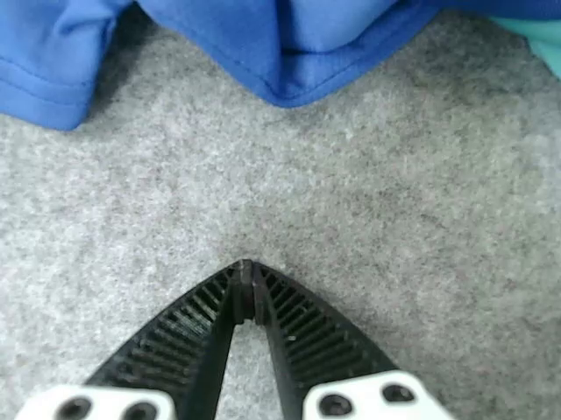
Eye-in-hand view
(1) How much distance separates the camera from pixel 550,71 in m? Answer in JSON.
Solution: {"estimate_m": 0.114}
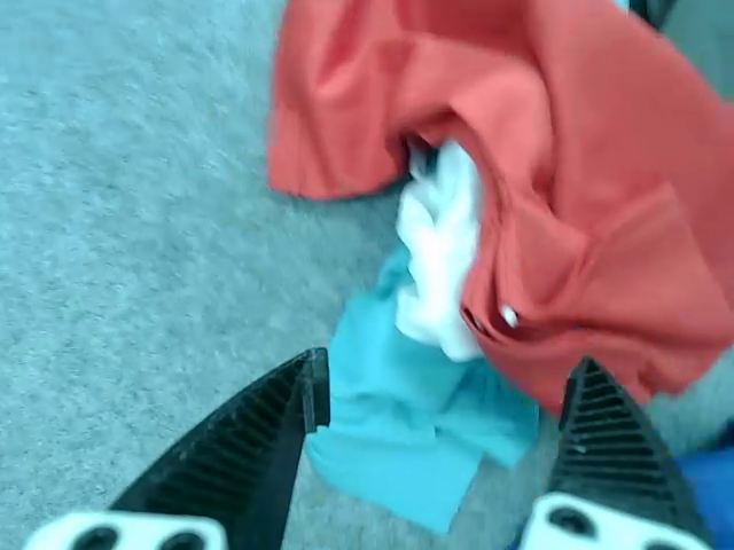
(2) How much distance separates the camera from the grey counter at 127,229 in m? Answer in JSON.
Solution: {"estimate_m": 0.271}
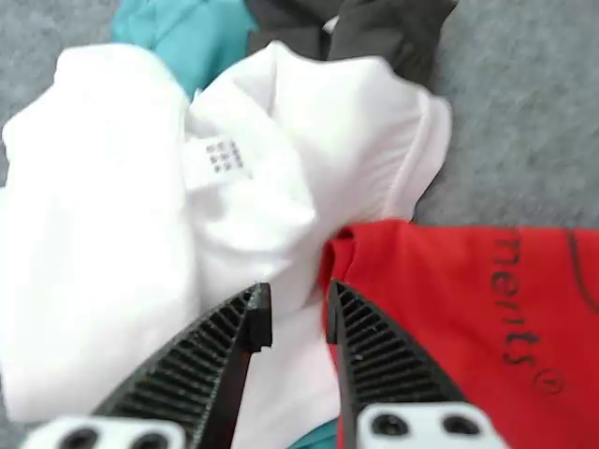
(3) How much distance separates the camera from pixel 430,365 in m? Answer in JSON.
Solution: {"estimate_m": 0.089}
